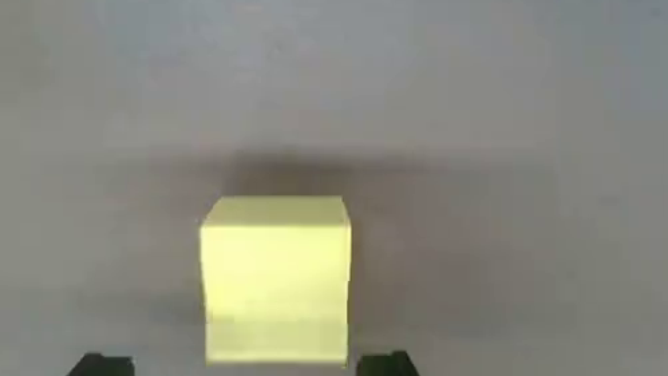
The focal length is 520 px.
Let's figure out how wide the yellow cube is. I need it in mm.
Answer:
~60 mm
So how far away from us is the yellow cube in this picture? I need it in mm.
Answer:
~211 mm
